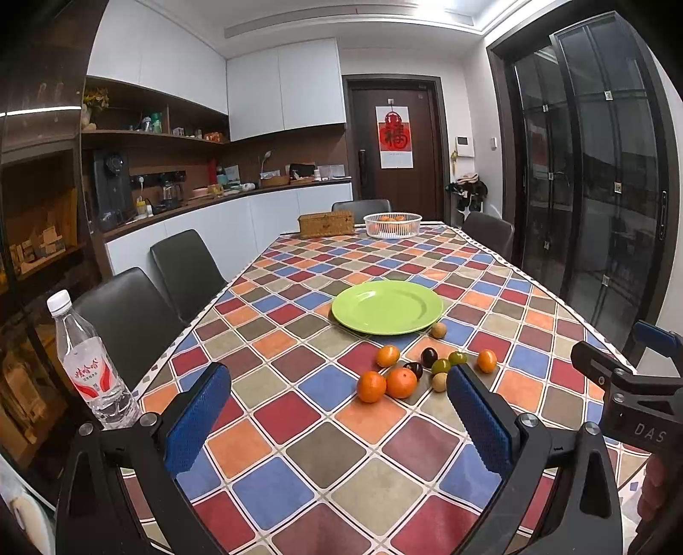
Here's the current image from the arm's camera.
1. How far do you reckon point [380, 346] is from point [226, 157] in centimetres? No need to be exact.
247 cm.
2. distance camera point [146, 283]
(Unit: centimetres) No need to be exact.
74 cm.
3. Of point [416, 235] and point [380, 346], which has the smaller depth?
Point [380, 346].
